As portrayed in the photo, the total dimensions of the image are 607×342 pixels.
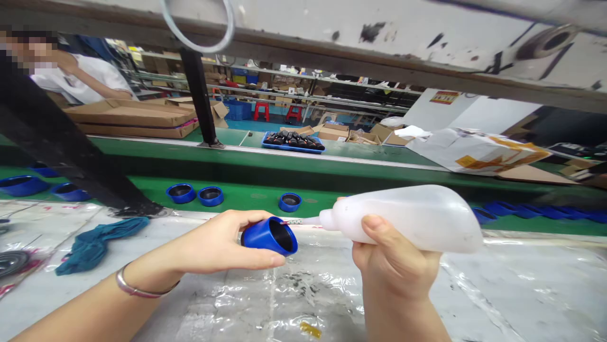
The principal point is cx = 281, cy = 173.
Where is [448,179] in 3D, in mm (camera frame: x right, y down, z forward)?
(849, 39, 758)

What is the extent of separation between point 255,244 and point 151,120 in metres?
0.82

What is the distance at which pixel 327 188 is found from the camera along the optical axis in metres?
0.66

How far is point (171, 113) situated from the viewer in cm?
79.1

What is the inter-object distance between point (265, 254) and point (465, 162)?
1.15m

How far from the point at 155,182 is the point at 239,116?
3.41 meters

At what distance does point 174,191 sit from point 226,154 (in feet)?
1.03

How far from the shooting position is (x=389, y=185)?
728mm

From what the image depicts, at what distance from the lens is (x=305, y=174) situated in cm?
64.5

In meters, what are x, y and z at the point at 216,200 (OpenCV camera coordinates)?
(-0.173, 0.096, 0.401)

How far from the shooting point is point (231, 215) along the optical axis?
17.8 centimetres

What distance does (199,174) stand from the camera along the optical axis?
55.5 cm

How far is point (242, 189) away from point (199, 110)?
15.94 inches

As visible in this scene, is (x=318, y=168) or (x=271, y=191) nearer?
(x=271, y=191)

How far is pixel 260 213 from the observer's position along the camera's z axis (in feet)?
0.66

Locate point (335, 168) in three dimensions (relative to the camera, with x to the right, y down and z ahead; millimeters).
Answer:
(247, -27, 684)

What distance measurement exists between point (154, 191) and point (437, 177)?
120.7 centimetres

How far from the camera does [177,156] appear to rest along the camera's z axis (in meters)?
0.58

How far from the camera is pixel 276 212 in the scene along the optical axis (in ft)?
1.36
